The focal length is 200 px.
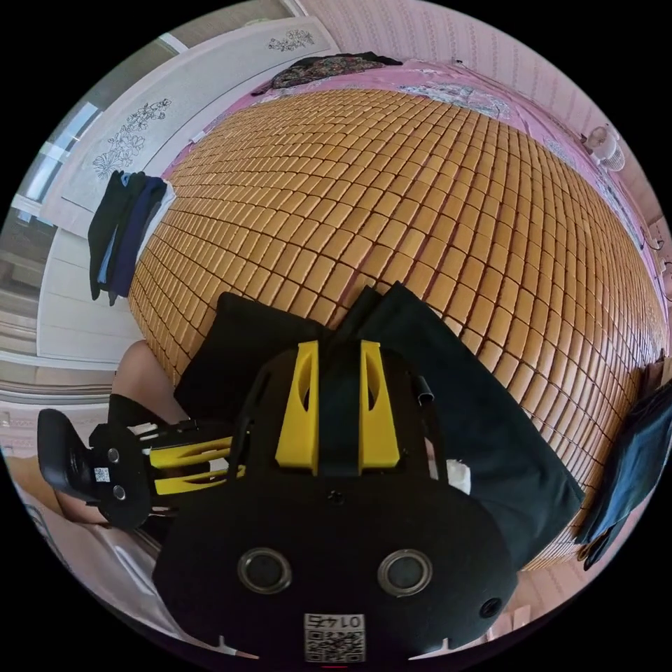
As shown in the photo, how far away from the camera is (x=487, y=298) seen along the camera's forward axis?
0.557ft

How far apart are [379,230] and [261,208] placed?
7.35 inches

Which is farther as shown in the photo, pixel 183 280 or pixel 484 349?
pixel 183 280

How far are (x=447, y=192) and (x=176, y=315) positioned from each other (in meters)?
0.458

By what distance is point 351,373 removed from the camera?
18.5 cm

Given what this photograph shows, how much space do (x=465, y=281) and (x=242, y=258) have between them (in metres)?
0.282

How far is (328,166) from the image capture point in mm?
233

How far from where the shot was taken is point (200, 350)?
0.803 feet

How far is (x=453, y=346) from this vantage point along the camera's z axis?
171 millimetres

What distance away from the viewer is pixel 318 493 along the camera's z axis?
4.5cm

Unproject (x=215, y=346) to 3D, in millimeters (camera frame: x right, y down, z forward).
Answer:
(-162, 6, 237)

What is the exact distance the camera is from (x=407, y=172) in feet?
0.668

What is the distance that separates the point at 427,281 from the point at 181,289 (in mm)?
379

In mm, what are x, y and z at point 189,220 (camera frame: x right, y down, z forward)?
(-317, -263, 304)

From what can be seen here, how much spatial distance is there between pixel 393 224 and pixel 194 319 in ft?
1.010

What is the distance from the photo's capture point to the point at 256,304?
0.225m

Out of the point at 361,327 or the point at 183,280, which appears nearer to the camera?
the point at 361,327

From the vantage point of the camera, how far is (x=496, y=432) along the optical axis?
150mm

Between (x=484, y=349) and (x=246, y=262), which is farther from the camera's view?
(x=246, y=262)

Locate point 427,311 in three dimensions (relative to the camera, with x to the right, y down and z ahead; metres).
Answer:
(0.089, -0.030, 0.179)

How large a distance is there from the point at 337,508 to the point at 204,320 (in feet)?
0.964
